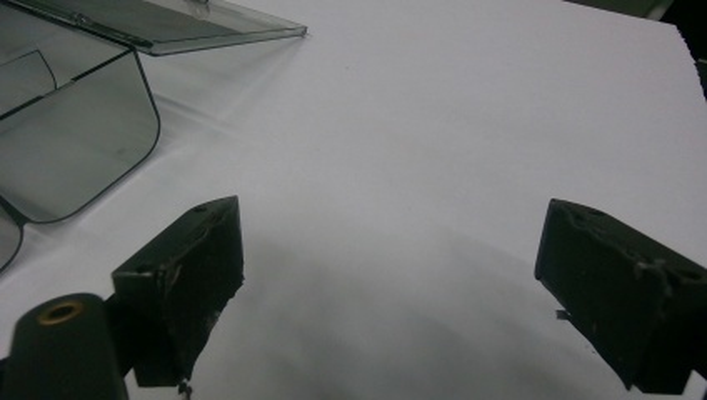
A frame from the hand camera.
What's the depth to pixel (317,339)? About 116 mm
How much is the distance from pixel (547,310) to pixel (75,275)? About 165 mm
Give me the range from the camera to pixel (364,100). About 200 mm
From pixel (317,339), how far is pixel (599,229)? About 84 mm
So how far away from us is pixel (599,229) in this picture? About 77 mm
Pixel (75,275) is how far from the camera? About 121 mm
What's the distance to pixel (599,299) from the camera position? About 74 mm
Depth-wise, which is further back, pixel (547,310) or pixel (232,94)? Pixel (232,94)
